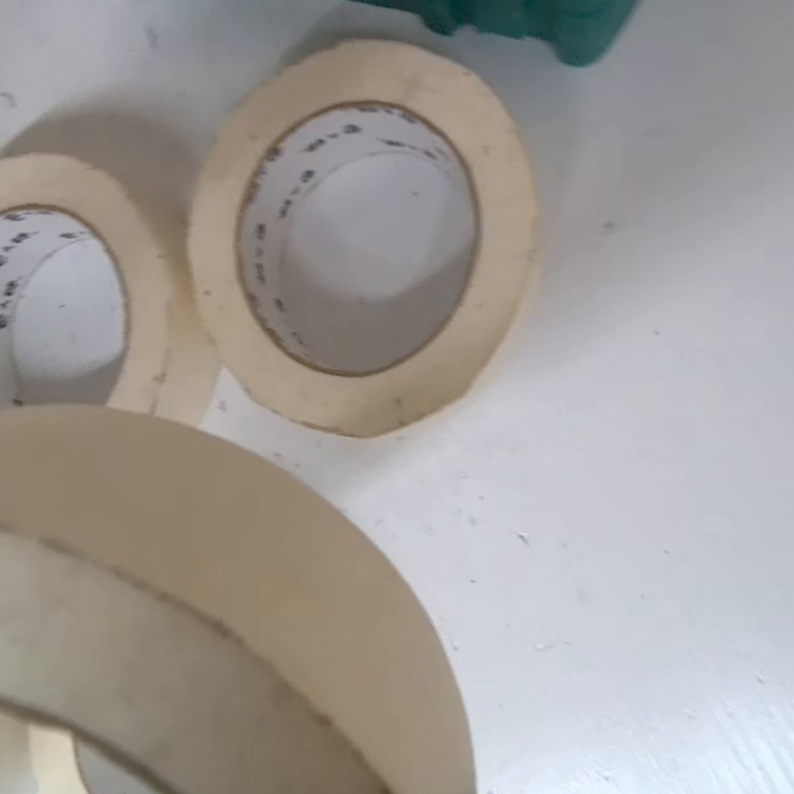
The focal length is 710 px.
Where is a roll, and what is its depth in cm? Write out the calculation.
Location: (371, 99)
Endpoints: (207, 158), (516, 313)
Apparent size = sqrt((516 - 207)**2 + (313 - 158)**2) = 346 px
True size ~ 11.3 cm
Distance from the camera = focal length * true size / apparent size = 710 * 11.3 / 346 = 23.2 cm
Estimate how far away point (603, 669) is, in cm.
24.5
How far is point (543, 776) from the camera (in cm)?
25.0
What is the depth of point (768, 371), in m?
0.233
